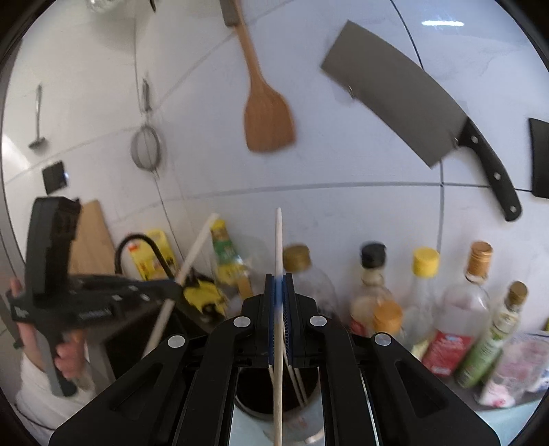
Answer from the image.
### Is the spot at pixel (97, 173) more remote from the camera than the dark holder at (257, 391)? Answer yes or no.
Yes.

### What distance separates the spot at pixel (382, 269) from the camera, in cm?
22.5 cm.

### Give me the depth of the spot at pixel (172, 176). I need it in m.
0.567 m.

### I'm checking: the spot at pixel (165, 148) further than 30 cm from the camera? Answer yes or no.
Yes.

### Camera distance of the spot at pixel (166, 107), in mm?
456 mm.

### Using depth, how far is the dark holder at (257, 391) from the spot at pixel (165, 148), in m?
0.619 m.

